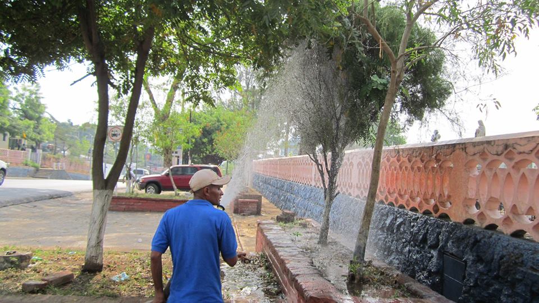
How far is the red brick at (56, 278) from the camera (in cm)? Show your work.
Opposite edges: (43, 281), (72, 272)
Physical size ≈ 35.9 cm
Size in the image = √((72 - 43)² + (281 - 272)²) = 30 px
Focal length ≈ 420 px
Distance from the camera = focal length × physical size / size in the image = 420 × 35.9 / 30 = 502.6 cm
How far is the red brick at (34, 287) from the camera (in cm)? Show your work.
Opposite edges: (21, 287), (47, 284)
Physical size ≈ 29.5 cm
Size in the image = √((47 - 21)² + (287 - 284)²) = 26 px
Distance from the camera = focal length × physical size / size in the image = 420 × 29.5 / 26 = 476.5 cm
